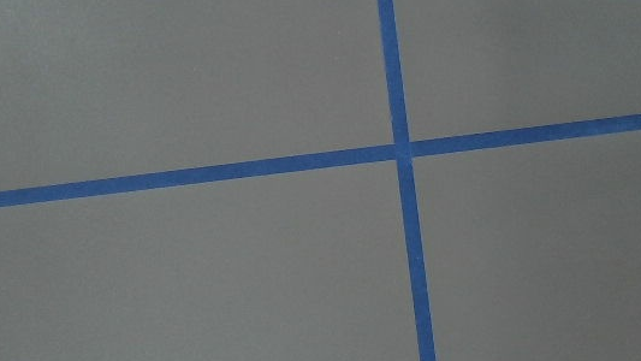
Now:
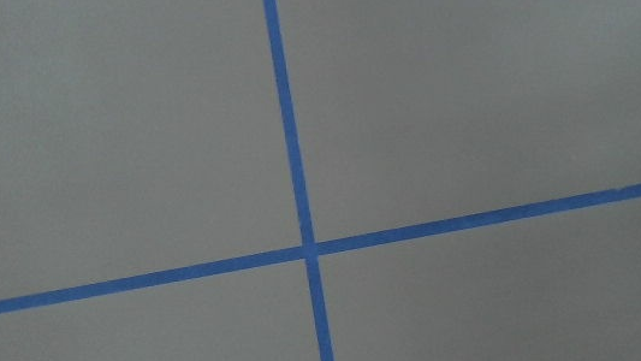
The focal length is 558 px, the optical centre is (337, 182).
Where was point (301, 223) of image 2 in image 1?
[395, 116]
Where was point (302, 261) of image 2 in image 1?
[393, 162]
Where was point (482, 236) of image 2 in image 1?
[612, 145]
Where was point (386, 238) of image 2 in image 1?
[496, 141]
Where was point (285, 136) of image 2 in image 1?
[382, 10]
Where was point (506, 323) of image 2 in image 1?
[631, 247]
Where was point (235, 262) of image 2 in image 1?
[313, 159]
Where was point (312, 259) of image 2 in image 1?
[404, 159]
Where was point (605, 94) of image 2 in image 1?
out of view
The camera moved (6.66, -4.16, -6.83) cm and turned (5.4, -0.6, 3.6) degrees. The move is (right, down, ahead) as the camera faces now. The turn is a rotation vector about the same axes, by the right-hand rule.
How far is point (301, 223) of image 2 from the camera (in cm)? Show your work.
Same point in image 1: (395, 116)
Lens distortion: small
With the camera's turn undone = (395, 116) rotated by (-5.4, 0.6, -3.6) degrees = (398, 165)
Parallax in x = 398 − 301 = 97 px
Pixels from centre = 398 − 337 = 61 px
Depth = (focal length × move right − pixels from centre × move ahead) ÷ parallax = (558 × 6.66 − 61 × (-6.83)) ÷ 97 = (3716.28 − (-416.63)) ÷ 97 = 4132.91 ÷ 97 = 42.6 cm
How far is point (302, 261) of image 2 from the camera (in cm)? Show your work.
Same point in image 1: (393, 162)
Lens distortion: small
With the camera's turn undone = (393, 162) rotated by (-5.4, 0.6, -3.6) degrees = (399, 211)
Parallax in x = 399 − 302 = 97 px
Pixels from centre = 399 − 337 = 62 px
Depth = (focal length × move right − pixels from centre × move ahead) ÷ parallax = (558 × 6.66 − 62 × (-6.83)) ÷ 97 = (3716.28 − (-423.46)) ÷ 97 = 4139.74 ÷ 97 = 42.7 cm
